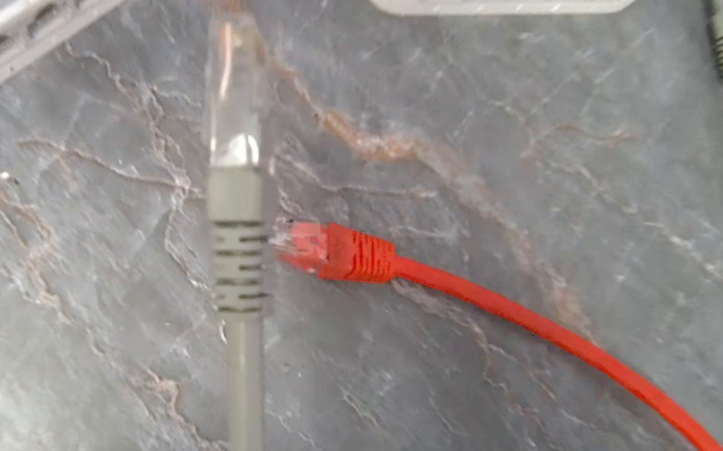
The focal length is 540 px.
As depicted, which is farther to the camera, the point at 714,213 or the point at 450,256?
the point at 714,213

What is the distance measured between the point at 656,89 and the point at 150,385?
0.199 metres

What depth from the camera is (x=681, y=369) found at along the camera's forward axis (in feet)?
0.683

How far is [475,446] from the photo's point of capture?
0.172 m

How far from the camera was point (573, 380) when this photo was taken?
19.1 centimetres

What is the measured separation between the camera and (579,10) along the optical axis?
0.218 metres

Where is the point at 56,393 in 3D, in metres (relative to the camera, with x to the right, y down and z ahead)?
(-0.080, 0.041, 0.126)

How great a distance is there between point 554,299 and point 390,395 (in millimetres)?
65

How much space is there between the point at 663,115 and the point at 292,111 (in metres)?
0.136

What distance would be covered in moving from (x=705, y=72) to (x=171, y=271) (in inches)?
8.06

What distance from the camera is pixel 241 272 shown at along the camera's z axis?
81 millimetres

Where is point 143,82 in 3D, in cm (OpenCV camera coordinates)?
(-6.3, -3.9, 15.3)

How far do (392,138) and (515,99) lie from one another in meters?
0.047

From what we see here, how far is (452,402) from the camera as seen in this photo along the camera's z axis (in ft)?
0.564

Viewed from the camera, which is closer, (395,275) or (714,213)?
(395,275)

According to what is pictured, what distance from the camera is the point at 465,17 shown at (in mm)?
201

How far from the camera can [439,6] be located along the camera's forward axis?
19.2 cm

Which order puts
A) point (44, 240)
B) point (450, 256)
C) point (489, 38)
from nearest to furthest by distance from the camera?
1. point (44, 240)
2. point (450, 256)
3. point (489, 38)

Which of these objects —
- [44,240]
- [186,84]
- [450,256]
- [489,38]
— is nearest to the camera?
[44,240]

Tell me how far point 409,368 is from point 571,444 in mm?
60

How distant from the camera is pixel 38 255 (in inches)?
5.19

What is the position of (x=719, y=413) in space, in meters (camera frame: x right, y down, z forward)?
(0.119, 0.063, 0.211)
